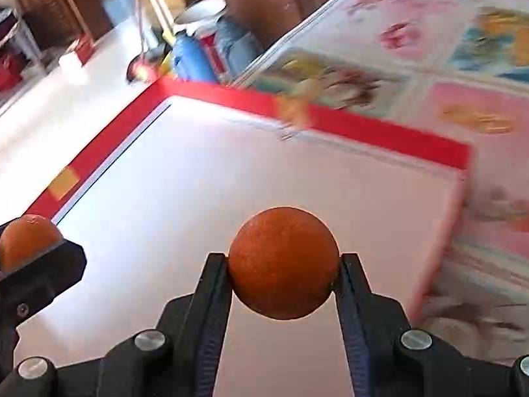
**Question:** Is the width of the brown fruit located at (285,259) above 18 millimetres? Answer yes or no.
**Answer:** Yes

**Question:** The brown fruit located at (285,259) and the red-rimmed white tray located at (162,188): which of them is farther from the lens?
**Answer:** The red-rimmed white tray

